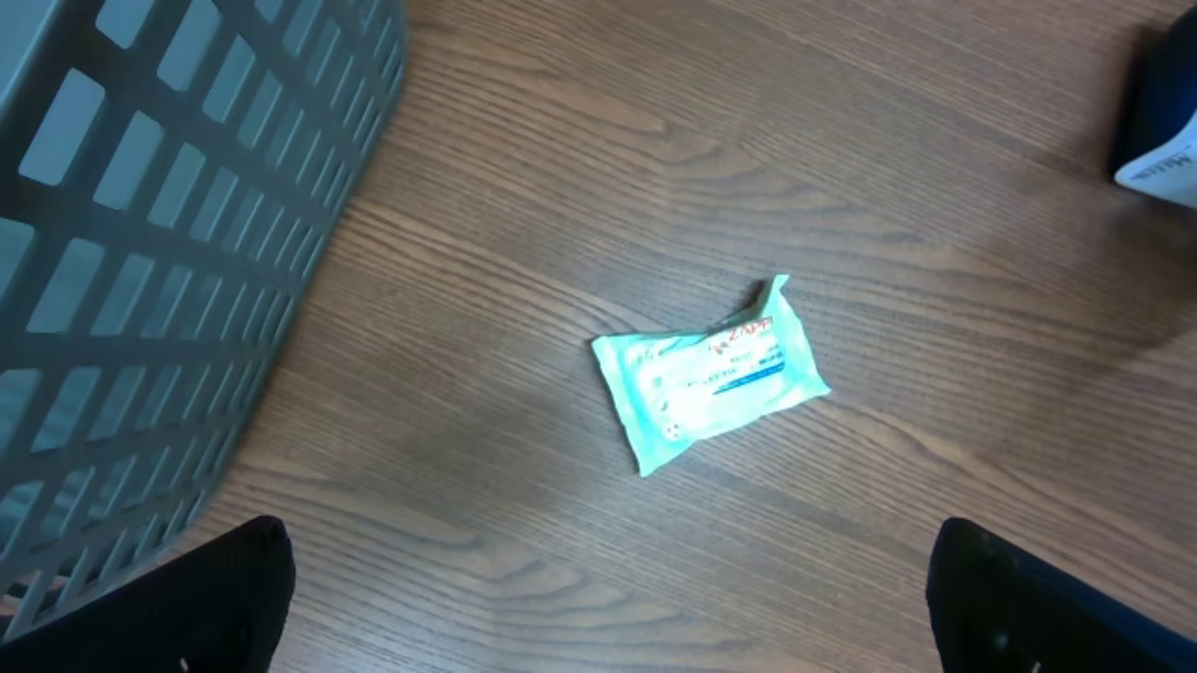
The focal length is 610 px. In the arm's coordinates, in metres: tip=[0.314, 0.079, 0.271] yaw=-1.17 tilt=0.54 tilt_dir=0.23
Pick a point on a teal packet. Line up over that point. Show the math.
Teal packet: at (696, 382)
Where the gripper would land: (552, 428)
Offset right in the image ≈ 0.081 m
Offset up in the image ≈ 0.029 m
Image right, in the arm's axes = (cos(yaw), sin(yaw)) = (cos(-1.17), sin(-1.17)) = (0.390, -0.921)
Image up, in the arm's axes = (-sin(yaw), cos(yaw)) = (0.921, 0.390)
Move = offset right · image right + offset up · image up = 0.081 · (0.390, -0.921) + 0.029 · (0.921, 0.390) = (0.058, -0.063) m
Goal = tip + move = (0.314, 0.079) + (0.058, -0.063) = (0.372, 0.016) m
Length of the move = √(0.058² + (-0.063)²) = 0.086 m
Lined up to begin with (within 0.02 m)? 0.086 ≥ 0.02, so no
